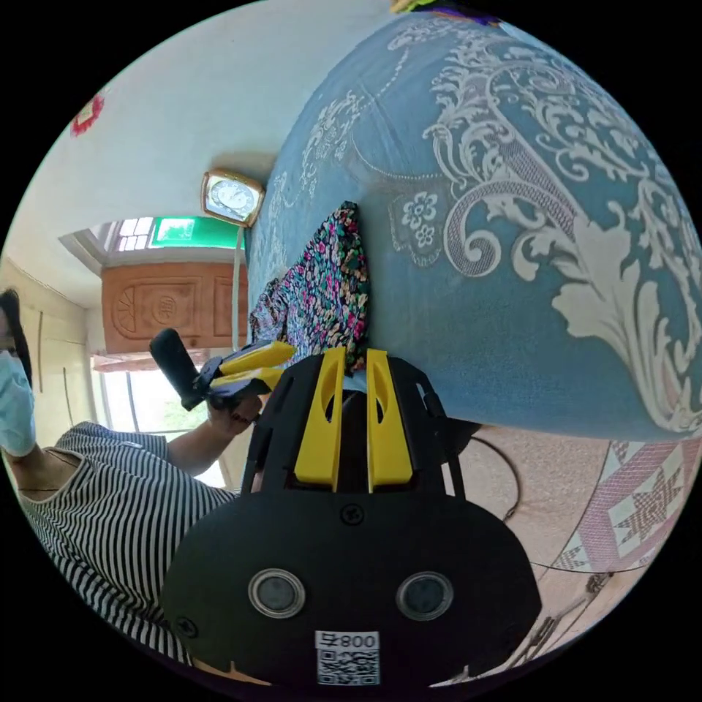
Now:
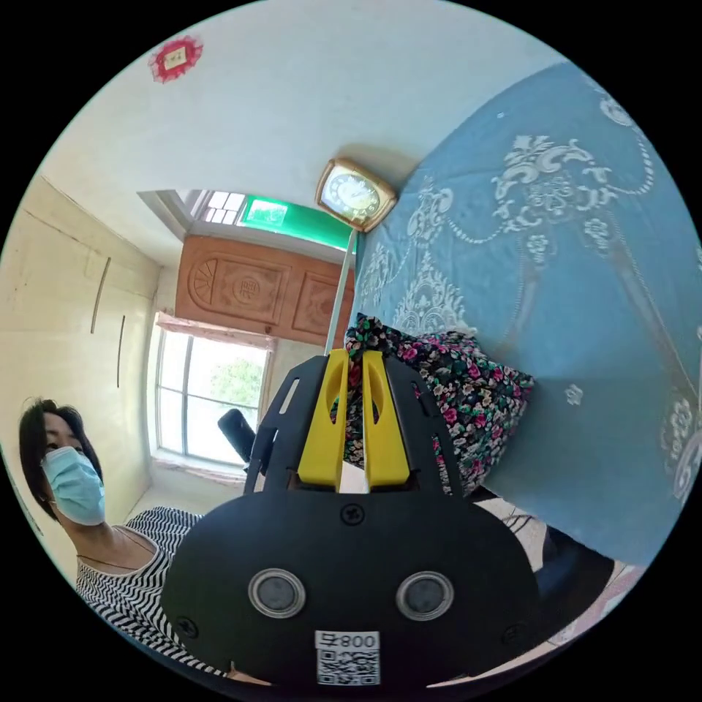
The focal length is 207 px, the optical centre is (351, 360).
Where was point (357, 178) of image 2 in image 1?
[229, 182]
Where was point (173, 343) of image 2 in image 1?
[113, 384]
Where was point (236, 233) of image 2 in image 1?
[146, 256]
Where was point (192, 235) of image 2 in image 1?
[108, 267]
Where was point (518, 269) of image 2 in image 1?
[305, 212]
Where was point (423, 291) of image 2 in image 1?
[274, 259]
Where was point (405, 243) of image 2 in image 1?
[267, 227]
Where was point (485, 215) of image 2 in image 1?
[296, 183]
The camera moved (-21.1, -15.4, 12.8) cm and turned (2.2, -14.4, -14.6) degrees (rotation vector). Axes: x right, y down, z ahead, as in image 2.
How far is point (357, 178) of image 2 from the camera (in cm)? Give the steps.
Match in image 1: (229, 182)
Lens distortion: too large to triangulate
Estimated depth ≈ 72.3 cm
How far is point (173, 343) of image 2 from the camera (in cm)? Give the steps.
Match in image 1: (113, 384)
Lens distortion: too large to triangulate
Estimated depth ≈ 244.1 cm
